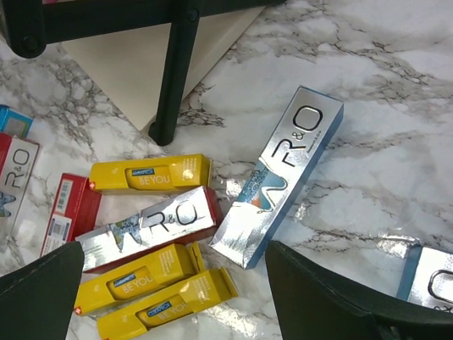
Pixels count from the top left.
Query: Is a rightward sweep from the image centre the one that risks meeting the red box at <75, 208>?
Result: No.
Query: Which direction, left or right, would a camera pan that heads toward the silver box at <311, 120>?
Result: Right.
